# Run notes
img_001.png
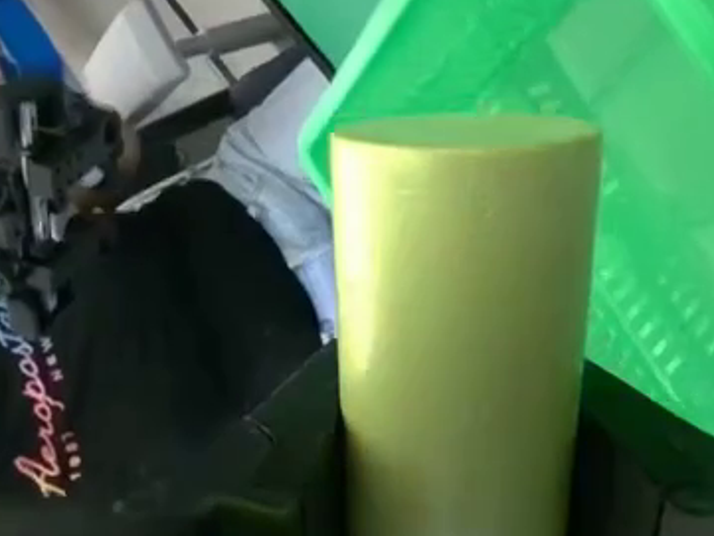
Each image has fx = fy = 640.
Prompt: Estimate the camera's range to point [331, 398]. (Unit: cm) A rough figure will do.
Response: As far as I can tell, point [331, 398] is 8 cm from the camera.

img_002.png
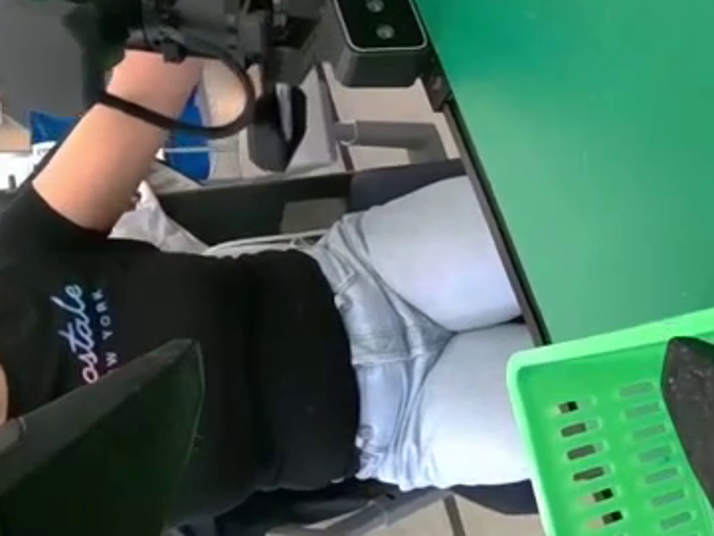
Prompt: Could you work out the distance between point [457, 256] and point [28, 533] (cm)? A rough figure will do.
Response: distance from point [457, 256] to point [28, 533] is roughly 67 cm

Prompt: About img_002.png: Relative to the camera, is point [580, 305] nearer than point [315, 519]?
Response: Yes

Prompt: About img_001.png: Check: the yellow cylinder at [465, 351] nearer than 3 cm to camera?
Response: No

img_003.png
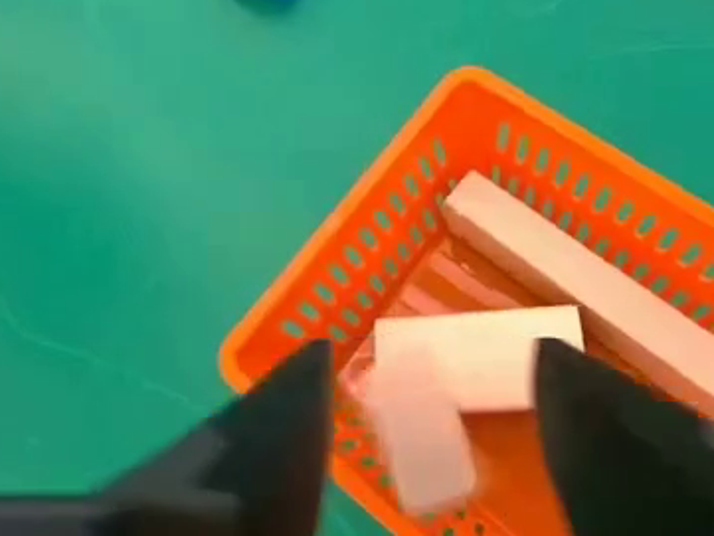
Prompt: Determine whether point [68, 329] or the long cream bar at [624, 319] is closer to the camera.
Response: Of point [68, 329] and the long cream bar at [624, 319], the shallower in depth is the long cream bar at [624, 319].

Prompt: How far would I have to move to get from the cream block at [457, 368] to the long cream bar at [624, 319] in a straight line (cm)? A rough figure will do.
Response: The 3D distance between the cream block at [457, 368] and the long cream bar at [624, 319] comes to 5 cm.

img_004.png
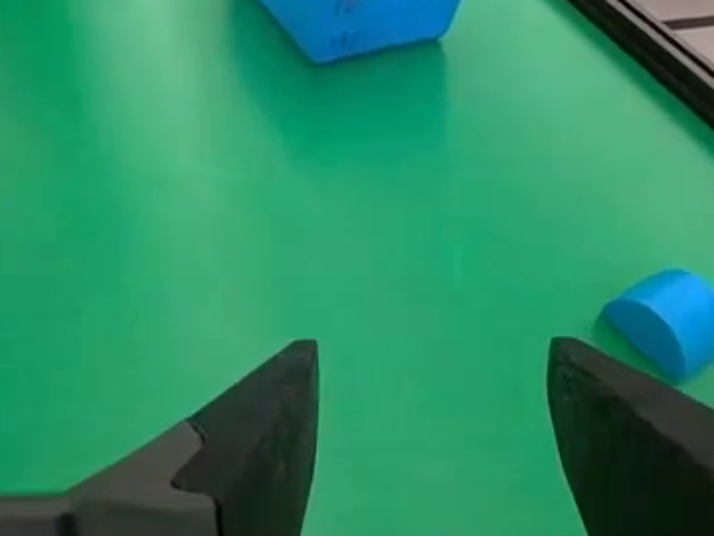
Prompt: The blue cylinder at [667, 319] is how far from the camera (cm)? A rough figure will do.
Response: The camera sees the blue cylinder at [667, 319] at a depth of 22 cm.

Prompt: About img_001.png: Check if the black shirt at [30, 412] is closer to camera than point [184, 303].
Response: Yes

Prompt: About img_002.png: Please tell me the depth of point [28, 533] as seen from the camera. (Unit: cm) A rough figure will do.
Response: The z-distance from the camera to point [28, 533] is 6 cm.

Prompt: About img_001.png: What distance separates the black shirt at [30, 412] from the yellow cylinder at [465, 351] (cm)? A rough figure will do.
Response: Going straight from the black shirt at [30, 412] to the yellow cylinder at [465, 351] covers 61 cm.

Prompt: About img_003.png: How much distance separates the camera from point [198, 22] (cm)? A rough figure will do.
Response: The depth at point [198, 22] is 27 cm.

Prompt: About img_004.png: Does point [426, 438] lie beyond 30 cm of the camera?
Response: No

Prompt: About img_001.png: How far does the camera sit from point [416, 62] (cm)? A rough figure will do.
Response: The depth of point [416, 62] is 15 cm.

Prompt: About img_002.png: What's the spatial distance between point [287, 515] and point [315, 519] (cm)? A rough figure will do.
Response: In the real scene, point [287, 515] and point [315, 519] are separated by 4 cm, point to point.

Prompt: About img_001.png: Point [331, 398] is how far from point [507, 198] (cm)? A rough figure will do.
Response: The distance of point [507, 198] from point [331, 398] is about 3 cm.

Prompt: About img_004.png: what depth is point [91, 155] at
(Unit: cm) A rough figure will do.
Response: From where the picture was taken, point [91, 155] is about 29 cm away.

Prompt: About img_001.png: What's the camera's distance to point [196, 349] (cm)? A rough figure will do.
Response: Along the camera's viewing axis, point [196, 349] is 68 cm out.

